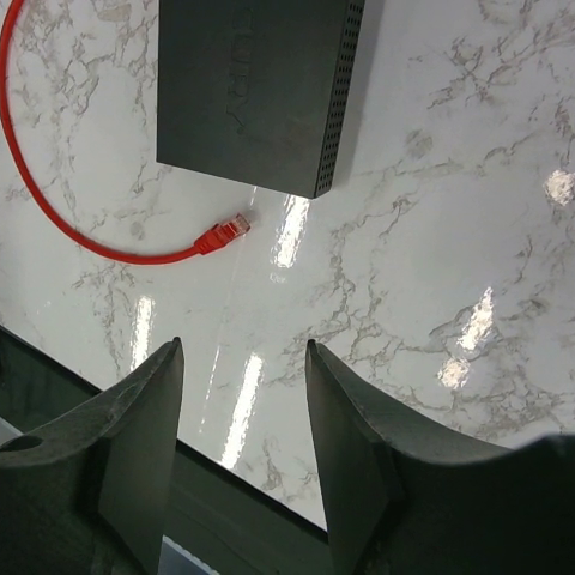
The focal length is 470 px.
**For the red plug, what's the left/right correction for the gripper, in centimeters?**
Left by 1.1 cm

**What forward distance along the gripper's pointing direction separates the fingertips from the red plug, in centimeters?**
About 12.8 cm

